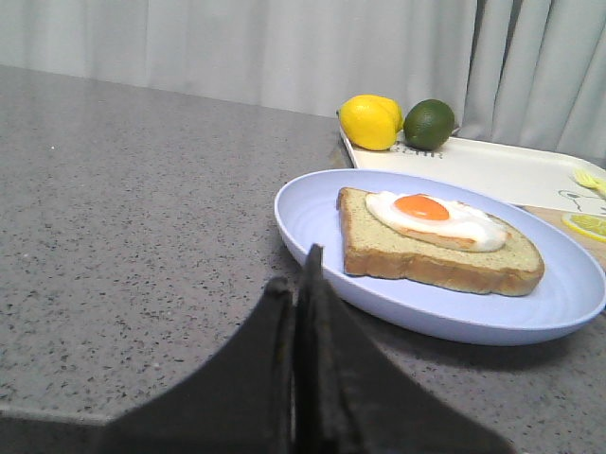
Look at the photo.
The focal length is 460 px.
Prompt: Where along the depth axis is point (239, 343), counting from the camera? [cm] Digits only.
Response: 8.5

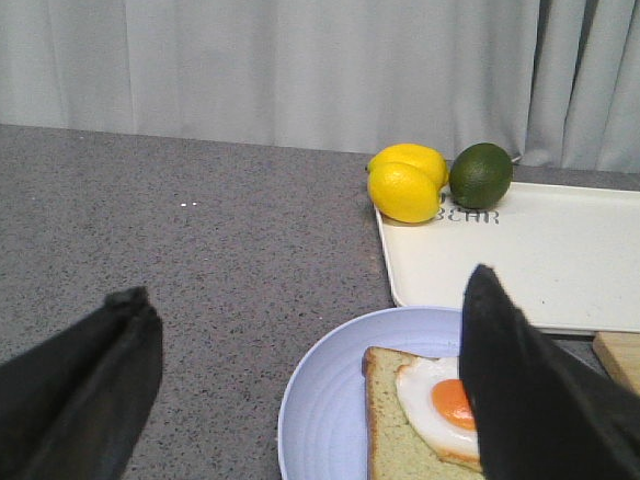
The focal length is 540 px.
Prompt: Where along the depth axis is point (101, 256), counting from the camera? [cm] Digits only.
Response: 48.0

